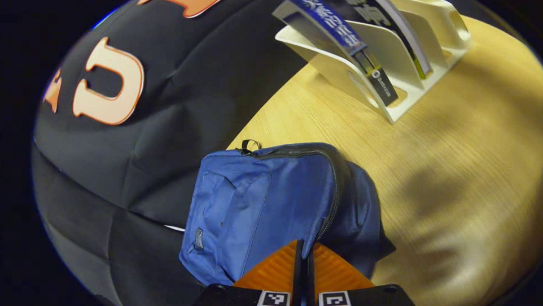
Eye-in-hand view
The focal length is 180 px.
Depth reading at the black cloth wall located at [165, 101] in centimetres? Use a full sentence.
Along the camera's viewing axis, the black cloth wall located at [165, 101] is 47.5 cm out.

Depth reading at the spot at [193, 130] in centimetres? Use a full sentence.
Along the camera's viewing axis, the spot at [193, 130] is 59.8 cm out.

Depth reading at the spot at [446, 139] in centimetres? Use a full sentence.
Along the camera's viewing axis, the spot at [446, 139] is 15.7 cm out.

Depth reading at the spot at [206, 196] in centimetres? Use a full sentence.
Along the camera's viewing axis, the spot at [206, 196] is 38.0 cm out.

